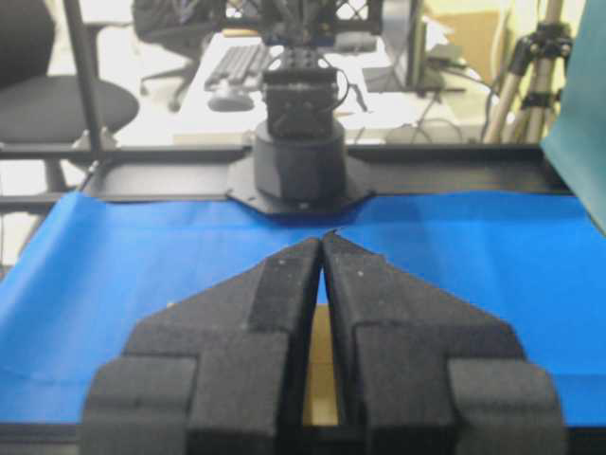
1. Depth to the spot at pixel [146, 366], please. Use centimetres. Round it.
about 8 cm
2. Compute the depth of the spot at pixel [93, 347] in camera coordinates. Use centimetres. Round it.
about 51 cm
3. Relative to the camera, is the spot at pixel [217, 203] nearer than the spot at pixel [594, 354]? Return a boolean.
false
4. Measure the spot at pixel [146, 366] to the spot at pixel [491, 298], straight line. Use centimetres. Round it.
about 51 cm
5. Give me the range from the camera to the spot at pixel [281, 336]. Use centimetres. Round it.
about 9 cm
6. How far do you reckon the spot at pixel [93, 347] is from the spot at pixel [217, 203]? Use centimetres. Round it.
about 27 cm
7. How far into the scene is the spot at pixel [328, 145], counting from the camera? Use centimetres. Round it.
about 68 cm
